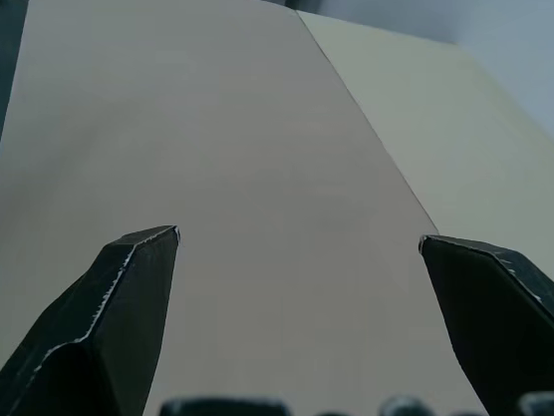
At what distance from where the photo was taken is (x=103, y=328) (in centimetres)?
5.9

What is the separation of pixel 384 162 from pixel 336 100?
0.139m

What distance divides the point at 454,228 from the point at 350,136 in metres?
0.166

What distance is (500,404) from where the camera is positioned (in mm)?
70

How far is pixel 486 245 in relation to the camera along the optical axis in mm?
78

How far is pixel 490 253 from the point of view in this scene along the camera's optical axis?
73mm

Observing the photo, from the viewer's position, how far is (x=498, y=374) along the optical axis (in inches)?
2.78

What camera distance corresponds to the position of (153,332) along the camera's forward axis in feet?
0.260

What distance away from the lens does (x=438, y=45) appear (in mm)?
850

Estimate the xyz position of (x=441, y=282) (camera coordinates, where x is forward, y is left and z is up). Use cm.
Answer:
(9.1, -3.8, -1.7)

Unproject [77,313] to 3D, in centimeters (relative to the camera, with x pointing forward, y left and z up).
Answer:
(5.9, 3.1, -1.6)

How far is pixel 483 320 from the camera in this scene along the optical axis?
2.93 inches

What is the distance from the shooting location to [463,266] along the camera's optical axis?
0.082 metres

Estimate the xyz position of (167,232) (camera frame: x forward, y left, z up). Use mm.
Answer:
(95, 26, -6)
